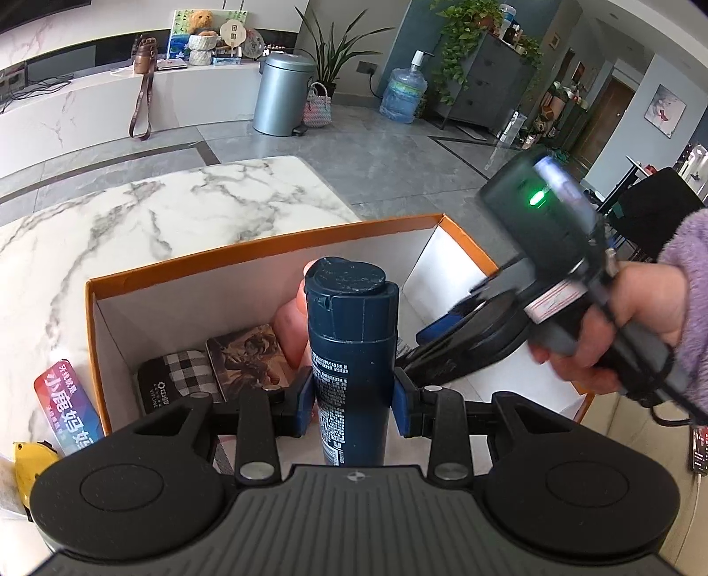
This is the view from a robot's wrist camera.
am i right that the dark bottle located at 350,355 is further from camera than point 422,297 no
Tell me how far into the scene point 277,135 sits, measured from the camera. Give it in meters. 1.467
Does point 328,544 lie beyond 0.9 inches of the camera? yes
